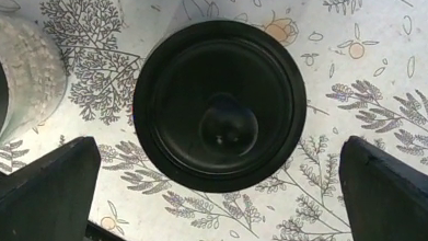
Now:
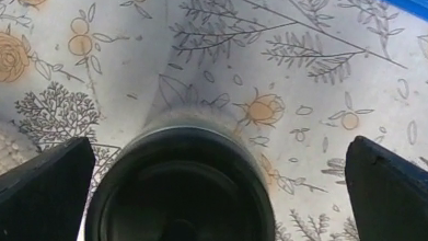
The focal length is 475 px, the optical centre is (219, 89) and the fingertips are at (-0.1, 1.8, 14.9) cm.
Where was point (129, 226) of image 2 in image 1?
[177, 100]
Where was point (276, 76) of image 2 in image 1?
[293, 1]
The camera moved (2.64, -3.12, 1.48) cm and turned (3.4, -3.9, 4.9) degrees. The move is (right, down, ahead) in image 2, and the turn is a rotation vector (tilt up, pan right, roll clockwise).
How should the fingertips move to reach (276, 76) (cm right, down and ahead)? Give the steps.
Match in image 1: (293, 1)
Lens distortion: small
Corrected for the turn = (293, 1) rotated by (-3.4, 3.9, -4.9) degrees = (319, 22)
Disparity in y = 22 − 76 = -54 px
Pixels from centre = 22 − 89 = -67 px
Depth = (focal length × move down − pixels from centre × move ahead) ÷ disparity = (475 × (-3.12) − (-67) × 1.48) ÷ (-54) = (-1482 − (-99.16)) ÷ (-54) = -1382.84 ÷ (-54) = 25.6 cm
Right of the camera = (x − centre x) × depth ÷ focal length = (276 − 219) × 25.6 ÷ 475 = 3.1 cm
Down from the camera = (y − centre y) × depth ÷ focal length = (76 − 89) × 25.6 ÷ 475 = -0.7 cm
From the fingertips = (right, down, depth) − fingertips = (3.1, -0.7, 25.6) − (-0.1, 1.8, 14.9) = (3.2, -2.5, 10.7) cm
Would closing now pinch that exact spot? no
